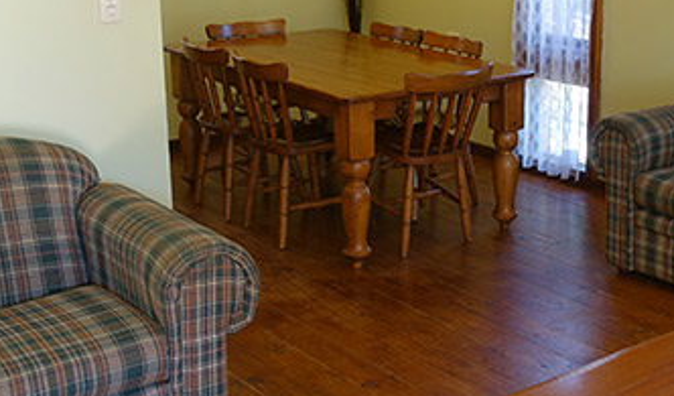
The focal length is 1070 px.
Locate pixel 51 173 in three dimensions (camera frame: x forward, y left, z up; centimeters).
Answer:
(322, 80, 7)

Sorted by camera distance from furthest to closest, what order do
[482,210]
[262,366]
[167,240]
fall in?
1. [482,210]
2. [262,366]
3. [167,240]

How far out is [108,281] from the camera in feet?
10.2

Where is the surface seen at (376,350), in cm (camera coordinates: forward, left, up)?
(378, -14, -53)

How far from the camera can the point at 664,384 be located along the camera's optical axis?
2465mm

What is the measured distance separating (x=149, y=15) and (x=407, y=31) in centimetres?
250

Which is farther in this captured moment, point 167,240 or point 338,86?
point 338,86

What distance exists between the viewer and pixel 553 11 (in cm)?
563

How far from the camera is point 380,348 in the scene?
3.80 meters

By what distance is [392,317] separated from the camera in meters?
4.07

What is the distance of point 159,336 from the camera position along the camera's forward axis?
111 inches

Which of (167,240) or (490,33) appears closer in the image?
(167,240)

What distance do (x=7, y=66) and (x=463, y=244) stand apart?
88.3 inches

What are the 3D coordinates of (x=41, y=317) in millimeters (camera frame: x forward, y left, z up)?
(2936, 752, -307)

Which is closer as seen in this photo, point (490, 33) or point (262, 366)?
point (262, 366)

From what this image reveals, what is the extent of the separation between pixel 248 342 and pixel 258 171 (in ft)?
4.45

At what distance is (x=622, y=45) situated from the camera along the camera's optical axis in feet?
17.3

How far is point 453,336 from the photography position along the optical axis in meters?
3.87

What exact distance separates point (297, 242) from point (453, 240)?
2.35ft

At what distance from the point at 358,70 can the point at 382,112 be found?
19.9 inches

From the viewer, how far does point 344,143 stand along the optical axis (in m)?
4.50

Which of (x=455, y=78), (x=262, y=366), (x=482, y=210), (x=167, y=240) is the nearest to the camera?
(x=167, y=240)

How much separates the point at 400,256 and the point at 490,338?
97 cm
